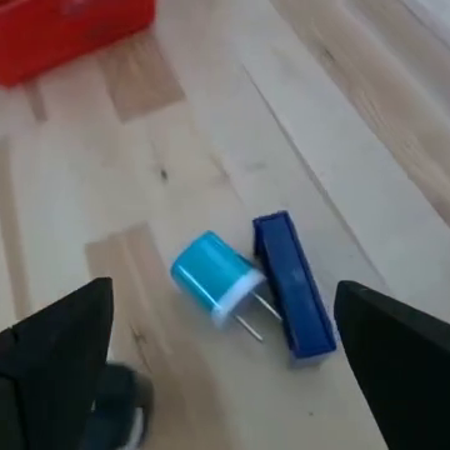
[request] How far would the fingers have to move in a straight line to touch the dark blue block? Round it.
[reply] 6cm
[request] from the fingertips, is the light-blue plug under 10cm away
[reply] yes
